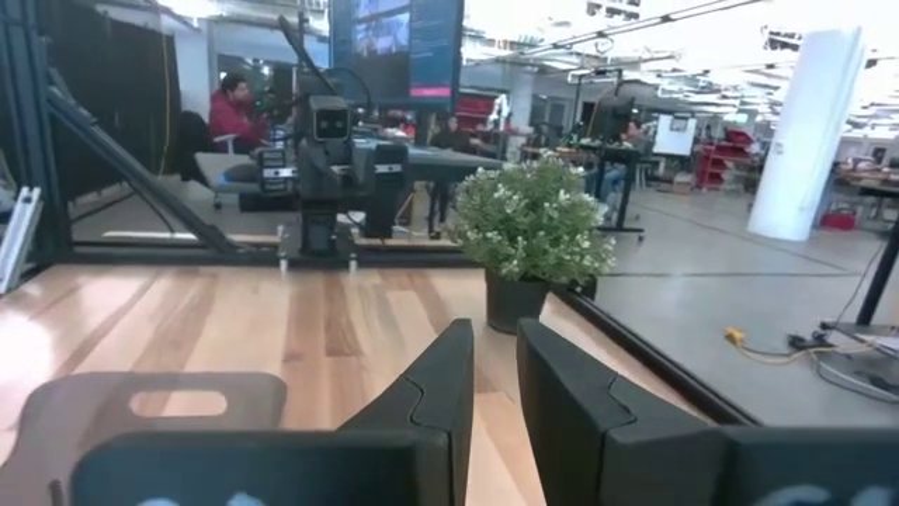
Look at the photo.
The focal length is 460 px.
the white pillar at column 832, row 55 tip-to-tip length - 2.11 meters.
